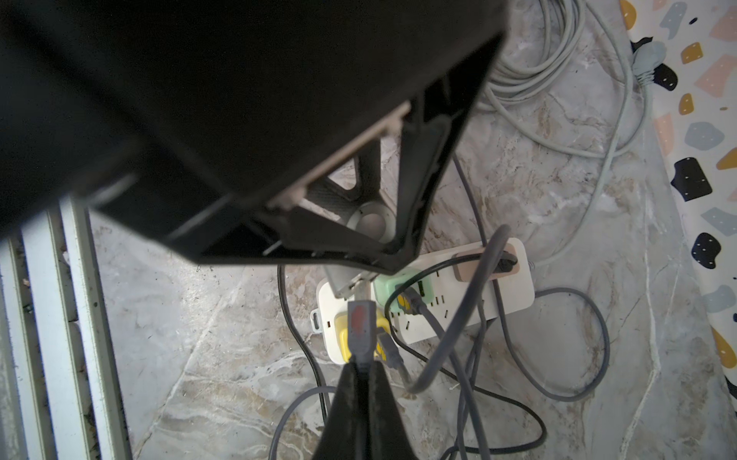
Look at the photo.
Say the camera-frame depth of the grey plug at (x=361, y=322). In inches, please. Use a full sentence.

Seen from the camera, the grey plug at (x=361, y=322) lies at a depth of 3.7 in.

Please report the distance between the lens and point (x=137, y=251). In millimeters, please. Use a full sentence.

Looking through the camera, point (x=137, y=251) is about 240 mm away.

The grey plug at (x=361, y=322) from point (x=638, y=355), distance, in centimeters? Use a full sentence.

The straight-line distance between the grey plug at (x=361, y=322) and point (x=638, y=355) is 45.1 cm.

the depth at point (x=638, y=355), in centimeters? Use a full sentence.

The distance from the camera to point (x=638, y=355) is 33.5 cm.

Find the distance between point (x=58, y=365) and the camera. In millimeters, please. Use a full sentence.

Along the camera's viewing axis, point (x=58, y=365) is 221 mm out.

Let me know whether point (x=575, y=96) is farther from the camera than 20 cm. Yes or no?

yes

